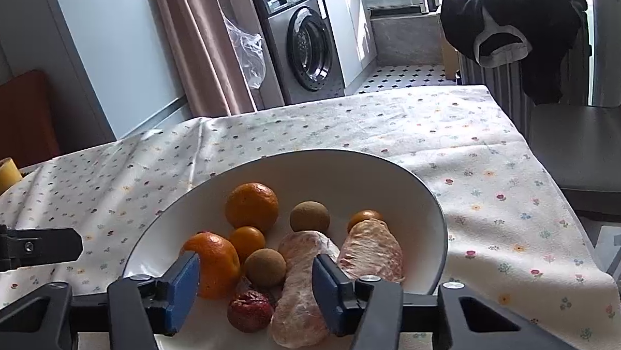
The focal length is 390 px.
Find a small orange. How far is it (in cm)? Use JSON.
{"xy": [218, 257], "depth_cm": 23.4}
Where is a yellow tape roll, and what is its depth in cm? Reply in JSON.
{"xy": [0, 175], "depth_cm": 55.0}
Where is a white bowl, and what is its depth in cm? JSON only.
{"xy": [351, 182], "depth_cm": 27.9}
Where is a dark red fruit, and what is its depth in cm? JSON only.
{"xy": [250, 311], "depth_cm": 21.2}
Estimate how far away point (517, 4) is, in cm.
77.3
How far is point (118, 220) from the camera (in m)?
0.383
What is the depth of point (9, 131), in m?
1.094
